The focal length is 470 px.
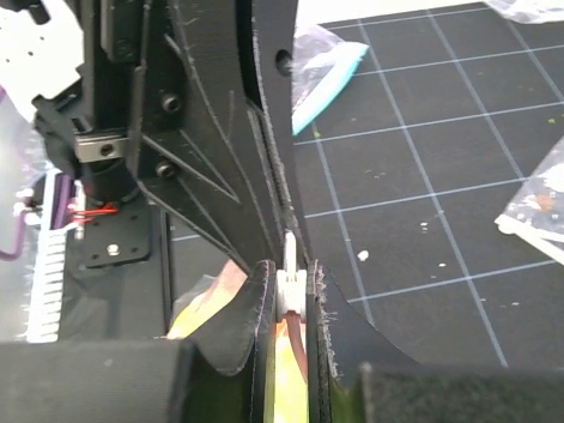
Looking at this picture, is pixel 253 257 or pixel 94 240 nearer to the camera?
pixel 253 257

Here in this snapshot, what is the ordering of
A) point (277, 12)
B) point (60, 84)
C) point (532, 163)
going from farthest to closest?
1. point (532, 163)
2. point (60, 84)
3. point (277, 12)

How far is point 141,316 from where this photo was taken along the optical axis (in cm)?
45.1

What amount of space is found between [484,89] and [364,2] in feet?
0.777

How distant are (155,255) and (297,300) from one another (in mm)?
380

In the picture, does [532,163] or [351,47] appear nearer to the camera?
[532,163]

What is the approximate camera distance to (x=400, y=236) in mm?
488

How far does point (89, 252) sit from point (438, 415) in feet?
1.638

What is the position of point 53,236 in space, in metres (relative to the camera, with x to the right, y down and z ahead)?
(-0.242, 0.027, 0.505)

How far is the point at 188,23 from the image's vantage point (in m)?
0.140

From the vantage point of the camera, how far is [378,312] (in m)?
0.445

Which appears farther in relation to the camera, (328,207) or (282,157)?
(328,207)

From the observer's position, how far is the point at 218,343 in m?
0.082

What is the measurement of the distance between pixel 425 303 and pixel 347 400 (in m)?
0.429

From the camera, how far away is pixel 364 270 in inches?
18.48

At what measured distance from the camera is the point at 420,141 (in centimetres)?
55.8

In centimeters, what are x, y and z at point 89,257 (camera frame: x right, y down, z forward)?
(-19.5, 4.6, 48.2)

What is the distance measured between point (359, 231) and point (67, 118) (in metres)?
0.296

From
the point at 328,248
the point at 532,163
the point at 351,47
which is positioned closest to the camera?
the point at 328,248

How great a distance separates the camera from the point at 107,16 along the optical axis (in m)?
0.148

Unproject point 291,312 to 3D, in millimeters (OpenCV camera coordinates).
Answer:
(3, 28, 131)

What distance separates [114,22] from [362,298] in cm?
36.1

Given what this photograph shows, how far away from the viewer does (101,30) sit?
0.159 metres
